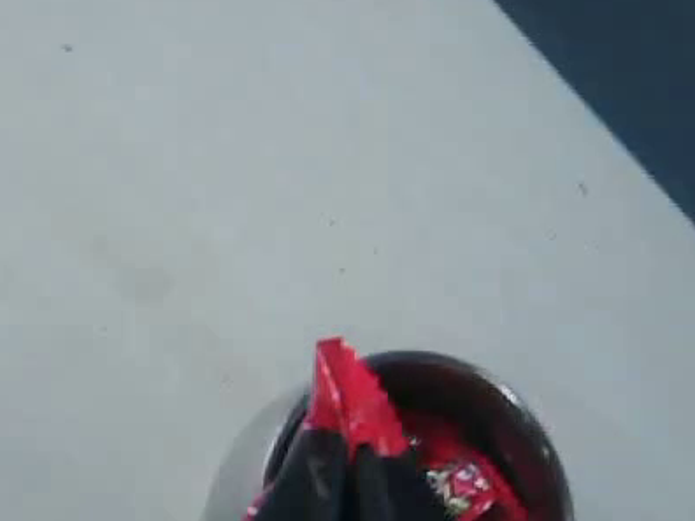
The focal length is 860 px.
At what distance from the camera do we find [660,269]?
29.6cm

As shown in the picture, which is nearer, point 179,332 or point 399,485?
point 399,485

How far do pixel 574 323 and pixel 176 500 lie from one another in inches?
5.35

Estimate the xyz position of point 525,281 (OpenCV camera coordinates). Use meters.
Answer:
(0.058, 0.007, 0.280)

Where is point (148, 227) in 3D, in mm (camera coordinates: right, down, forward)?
(-58, -10, 252)

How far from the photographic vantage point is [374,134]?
285 millimetres

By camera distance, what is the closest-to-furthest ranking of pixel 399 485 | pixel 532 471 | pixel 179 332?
pixel 399 485 → pixel 532 471 → pixel 179 332

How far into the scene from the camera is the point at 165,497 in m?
0.226

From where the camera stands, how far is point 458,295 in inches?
10.70

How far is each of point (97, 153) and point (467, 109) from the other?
124mm

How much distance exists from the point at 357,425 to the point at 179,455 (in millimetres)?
132

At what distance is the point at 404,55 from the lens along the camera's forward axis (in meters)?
0.300

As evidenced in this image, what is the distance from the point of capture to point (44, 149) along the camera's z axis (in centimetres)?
25.3

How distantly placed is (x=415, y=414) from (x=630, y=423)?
110mm

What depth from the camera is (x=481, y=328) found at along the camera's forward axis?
0.270m

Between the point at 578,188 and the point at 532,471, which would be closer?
the point at 532,471

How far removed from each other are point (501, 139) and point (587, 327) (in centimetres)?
7.0

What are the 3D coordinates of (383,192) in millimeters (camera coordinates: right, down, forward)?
(12, -22, 278)

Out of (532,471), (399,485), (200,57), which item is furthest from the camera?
(200,57)

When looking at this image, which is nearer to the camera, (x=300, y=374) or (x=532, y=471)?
(x=532, y=471)

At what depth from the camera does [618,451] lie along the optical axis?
0.875 feet

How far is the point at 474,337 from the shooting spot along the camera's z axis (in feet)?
0.879

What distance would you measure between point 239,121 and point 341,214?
0.143ft
